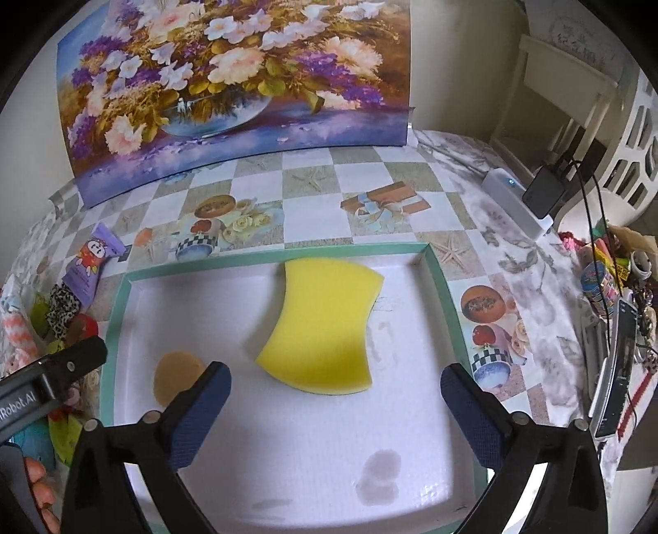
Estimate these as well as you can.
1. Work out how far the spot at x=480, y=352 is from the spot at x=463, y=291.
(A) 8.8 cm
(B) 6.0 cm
(B) 6.0 cm
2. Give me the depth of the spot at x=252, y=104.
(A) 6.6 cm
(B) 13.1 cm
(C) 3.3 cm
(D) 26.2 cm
(D) 26.2 cm
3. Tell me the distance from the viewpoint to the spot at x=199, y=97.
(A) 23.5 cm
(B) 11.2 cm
(A) 23.5 cm
